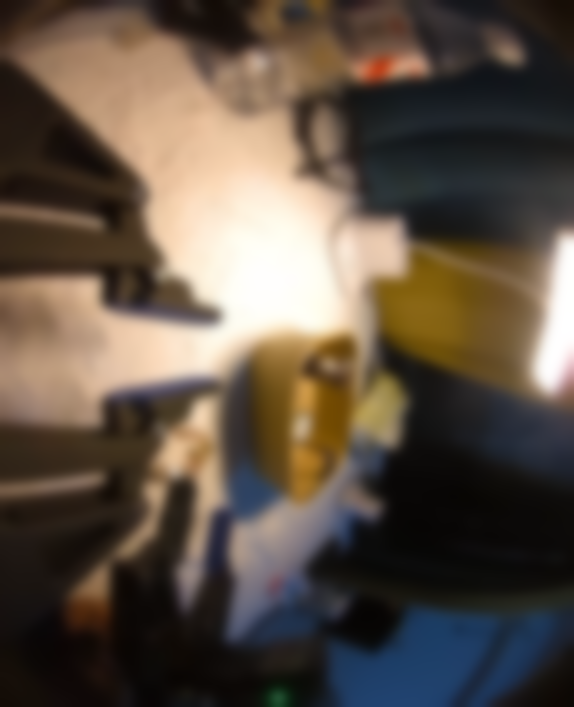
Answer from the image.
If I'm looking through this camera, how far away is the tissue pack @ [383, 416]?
Around 414mm.
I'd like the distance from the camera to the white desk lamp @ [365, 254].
Around 331mm.
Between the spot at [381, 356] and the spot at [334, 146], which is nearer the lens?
The spot at [334, 146].
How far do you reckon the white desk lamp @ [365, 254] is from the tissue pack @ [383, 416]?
Around 252mm.
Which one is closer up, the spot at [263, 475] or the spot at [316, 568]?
The spot at [263, 475].
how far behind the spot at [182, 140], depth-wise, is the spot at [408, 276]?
Around 255mm.
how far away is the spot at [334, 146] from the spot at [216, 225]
Around 232mm.
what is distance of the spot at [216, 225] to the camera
Around 176mm.
